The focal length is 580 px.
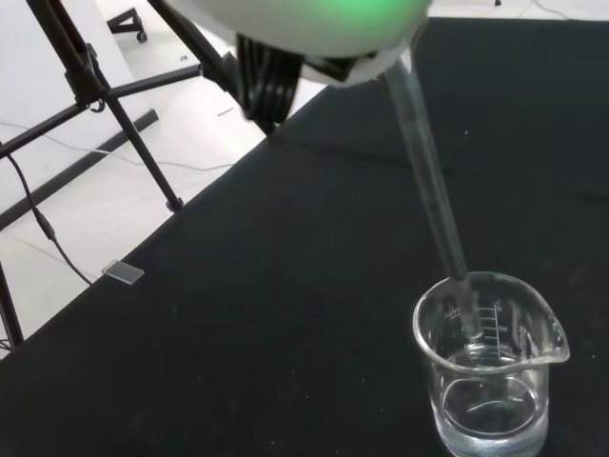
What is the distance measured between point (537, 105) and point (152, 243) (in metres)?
0.417

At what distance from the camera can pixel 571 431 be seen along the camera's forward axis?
338mm

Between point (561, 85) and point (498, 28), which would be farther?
point (498, 28)

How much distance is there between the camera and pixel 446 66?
0.716 metres

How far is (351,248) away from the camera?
1.655ft

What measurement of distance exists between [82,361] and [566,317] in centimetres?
37.3

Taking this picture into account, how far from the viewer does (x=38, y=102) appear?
2.104 m

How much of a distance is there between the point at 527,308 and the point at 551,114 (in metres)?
0.344

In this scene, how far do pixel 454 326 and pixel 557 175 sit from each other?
0.801ft

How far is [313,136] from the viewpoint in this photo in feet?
2.186

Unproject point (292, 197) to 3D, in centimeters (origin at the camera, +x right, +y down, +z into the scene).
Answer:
(-1.5, -3.2, 58.5)

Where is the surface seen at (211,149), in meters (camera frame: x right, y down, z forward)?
(-0.371, -0.313, 2.258)

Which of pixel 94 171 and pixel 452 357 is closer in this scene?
pixel 452 357

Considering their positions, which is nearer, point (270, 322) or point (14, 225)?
point (270, 322)

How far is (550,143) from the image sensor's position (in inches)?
21.61

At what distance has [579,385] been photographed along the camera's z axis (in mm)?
359

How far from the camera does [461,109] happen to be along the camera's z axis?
632mm
